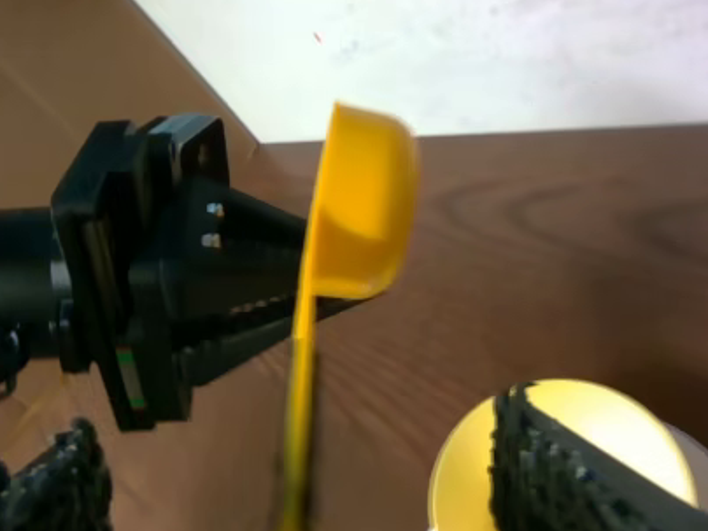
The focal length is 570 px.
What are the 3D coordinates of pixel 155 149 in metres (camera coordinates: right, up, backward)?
(-0.070, 0.041, -0.193)

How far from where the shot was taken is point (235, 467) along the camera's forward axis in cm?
53.9

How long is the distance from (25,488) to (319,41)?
68.9 centimetres

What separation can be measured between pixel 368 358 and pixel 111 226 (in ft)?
1.289

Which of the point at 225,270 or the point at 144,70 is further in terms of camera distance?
the point at 144,70

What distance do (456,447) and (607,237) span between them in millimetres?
236

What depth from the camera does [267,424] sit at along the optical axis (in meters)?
0.553

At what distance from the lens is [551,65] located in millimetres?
525

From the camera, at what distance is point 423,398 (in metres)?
0.470

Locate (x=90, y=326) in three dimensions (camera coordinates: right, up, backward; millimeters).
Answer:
(-86, -20, -177)

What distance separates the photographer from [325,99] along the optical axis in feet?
2.610

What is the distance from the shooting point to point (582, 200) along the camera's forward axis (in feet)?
1.684

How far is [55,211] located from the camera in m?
0.152

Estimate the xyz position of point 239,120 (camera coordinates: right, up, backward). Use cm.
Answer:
(-21.3, 26.8, -102.7)

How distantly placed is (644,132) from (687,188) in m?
0.084

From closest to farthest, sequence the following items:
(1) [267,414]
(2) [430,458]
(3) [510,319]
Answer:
(2) [430,458]
(3) [510,319]
(1) [267,414]

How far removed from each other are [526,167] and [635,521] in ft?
1.798

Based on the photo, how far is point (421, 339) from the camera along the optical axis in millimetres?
513

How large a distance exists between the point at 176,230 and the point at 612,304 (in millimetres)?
348

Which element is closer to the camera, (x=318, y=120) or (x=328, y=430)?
(x=328, y=430)

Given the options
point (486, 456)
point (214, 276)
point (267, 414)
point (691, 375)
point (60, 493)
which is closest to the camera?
point (60, 493)

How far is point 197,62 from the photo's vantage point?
93.1 centimetres

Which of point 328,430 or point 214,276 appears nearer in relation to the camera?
point 214,276
